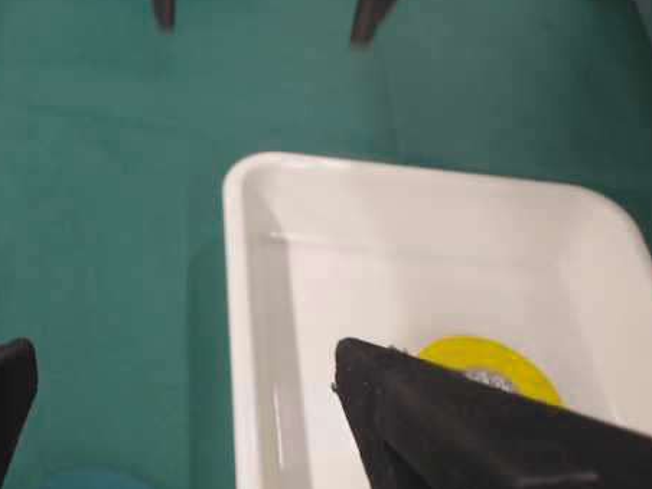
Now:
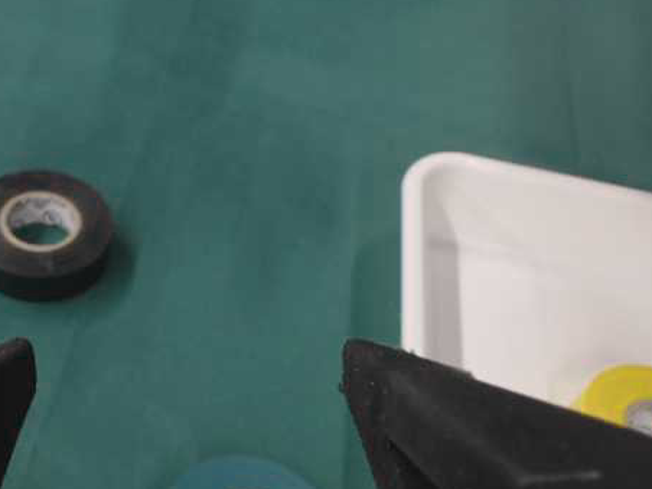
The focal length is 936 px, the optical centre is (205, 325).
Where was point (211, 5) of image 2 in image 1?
[28, 28]
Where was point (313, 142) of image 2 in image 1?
[139, 154]
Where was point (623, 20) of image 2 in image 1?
[430, 11]
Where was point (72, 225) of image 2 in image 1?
out of view
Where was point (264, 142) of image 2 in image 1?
[90, 158]
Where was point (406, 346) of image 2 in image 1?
[233, 344]
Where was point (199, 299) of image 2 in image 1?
[34, 320]
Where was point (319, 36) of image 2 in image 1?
[138, 50]
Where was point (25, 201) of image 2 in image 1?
out of view
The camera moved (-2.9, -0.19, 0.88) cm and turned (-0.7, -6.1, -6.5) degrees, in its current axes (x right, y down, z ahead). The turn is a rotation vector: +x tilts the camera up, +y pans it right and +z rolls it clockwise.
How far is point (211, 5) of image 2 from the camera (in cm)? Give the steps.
Same point in image 1: (28, 28)
Lens distortion: small
Corrected for the turn = (28, 28) rotated by (0.7, 6.1, 6.5) degrees = (164, 7)
Shift in x = 164 - 211 = -47 px
Pixels from centre = 164 - 205 = -41 px
Depth = (focal length * move right - pixels from centre * move ahead) / shift = (936 * (-2.9) - (-41) * 0.88) / (-47) = (-2714.4 - (-36.08)) / (-47) = -2678.32 / (-47) = 57.0 cm
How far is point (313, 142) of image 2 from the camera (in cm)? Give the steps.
Same point in image 1: (139, 154)
Lens distortion: small
Corrected for the turn = (139, 154) rotated by (0.7, 6.1, 6.5) degrees = (259, 142)
Shift in x = 259 - 313 = -54 px
Pixels from centre = 259 - 205 = 54 px
Depth = (focal length * move right - pixels from centre * move ahead) / shift = (936 * (-2.9) - 54 * 0.88) / (-54) = (-2714.4 - 47.52) / (-54) = -2761.92 / (-54) = 51.1 cm
